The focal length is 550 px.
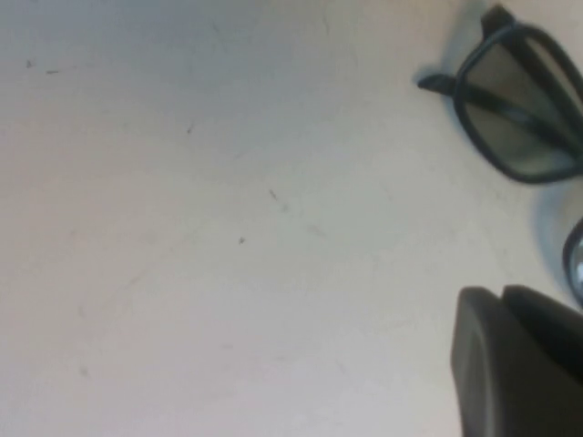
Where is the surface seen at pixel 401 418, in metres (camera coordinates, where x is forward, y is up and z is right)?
(0.248, -0.084, 0.050)

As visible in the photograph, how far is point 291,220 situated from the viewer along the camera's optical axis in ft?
0.82

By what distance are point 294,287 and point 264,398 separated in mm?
52

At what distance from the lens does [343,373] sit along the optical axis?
24.8 cm

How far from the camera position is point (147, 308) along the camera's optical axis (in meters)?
0.25

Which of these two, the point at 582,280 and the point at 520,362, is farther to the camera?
the point at 582,280

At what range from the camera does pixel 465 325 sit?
0.368 feet

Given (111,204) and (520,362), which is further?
(111,204)

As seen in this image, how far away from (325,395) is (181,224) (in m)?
0.10

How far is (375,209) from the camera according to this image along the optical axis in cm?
24.6

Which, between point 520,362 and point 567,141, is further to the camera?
point 567,141

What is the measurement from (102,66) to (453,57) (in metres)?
0.16

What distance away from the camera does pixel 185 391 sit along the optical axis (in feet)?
0.83

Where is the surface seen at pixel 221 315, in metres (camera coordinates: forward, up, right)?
(0.251, -0.039, -0.031)

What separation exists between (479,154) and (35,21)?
0.695 feet

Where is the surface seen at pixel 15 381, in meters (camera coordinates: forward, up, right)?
(0.258, -0.070, -0.127)

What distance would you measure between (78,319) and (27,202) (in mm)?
59

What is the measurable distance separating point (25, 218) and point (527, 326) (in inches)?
9.19

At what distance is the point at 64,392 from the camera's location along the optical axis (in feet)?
0.84

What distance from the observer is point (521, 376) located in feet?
0.25

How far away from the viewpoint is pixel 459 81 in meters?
0.24
